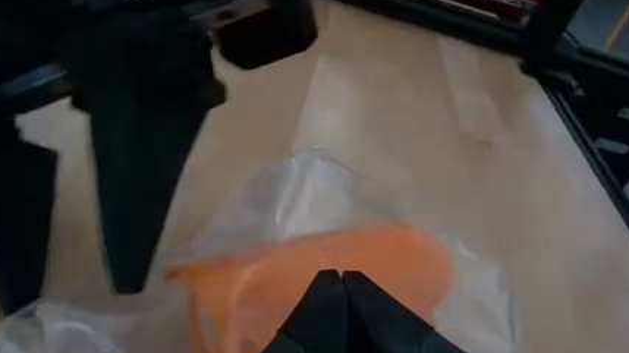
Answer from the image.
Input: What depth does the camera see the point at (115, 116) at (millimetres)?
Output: 139
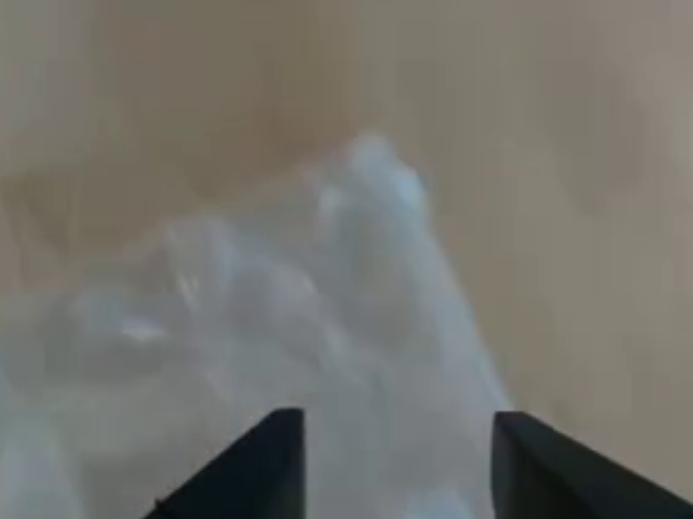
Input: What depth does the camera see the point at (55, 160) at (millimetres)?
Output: 239
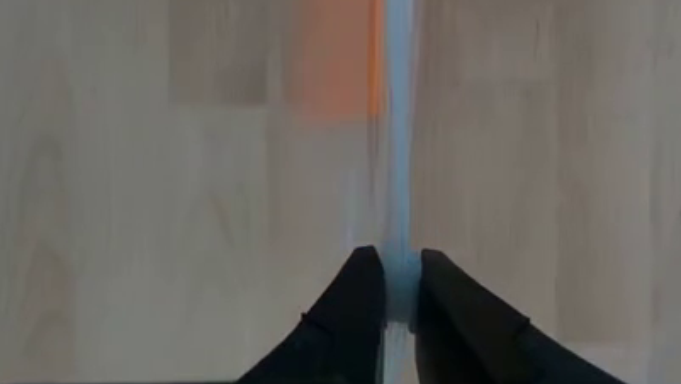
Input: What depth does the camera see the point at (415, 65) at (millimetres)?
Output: 237
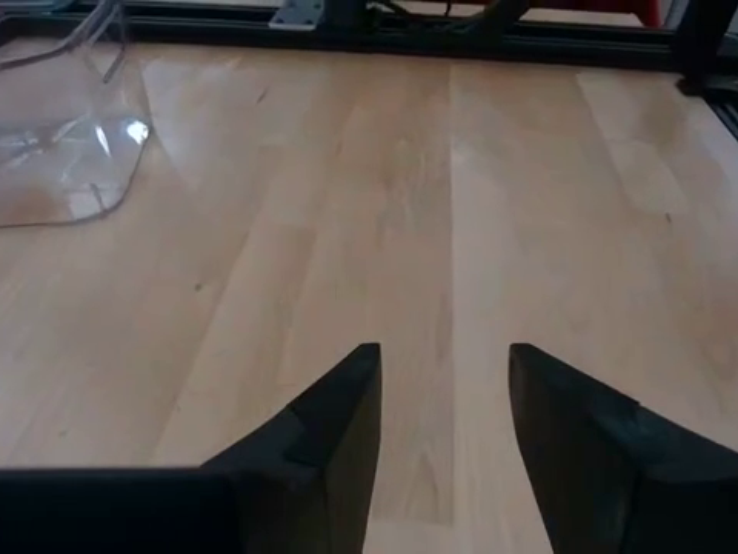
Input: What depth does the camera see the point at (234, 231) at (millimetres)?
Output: 323
